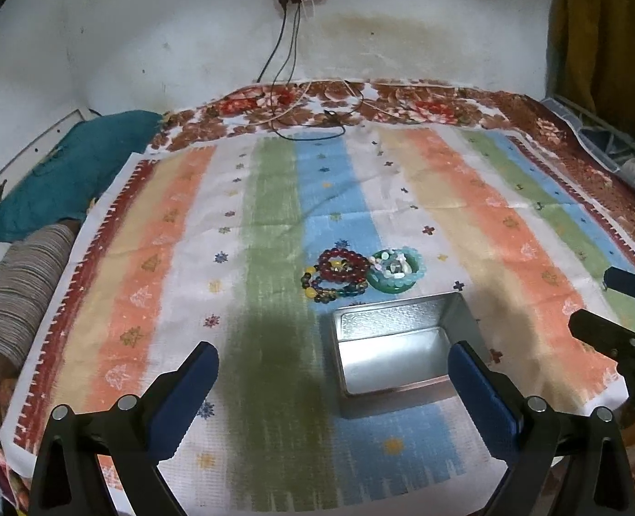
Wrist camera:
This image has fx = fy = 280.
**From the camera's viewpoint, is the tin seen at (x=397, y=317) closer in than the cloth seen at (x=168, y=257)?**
yes

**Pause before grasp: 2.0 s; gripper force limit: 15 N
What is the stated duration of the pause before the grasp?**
The stated pause before the grasp is 2.0 s.

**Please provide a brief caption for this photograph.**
Robot grippers above a striped cloth

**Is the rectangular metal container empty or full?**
Empty

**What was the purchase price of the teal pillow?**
The price of the teal pillow cannot be determined from the photograph.

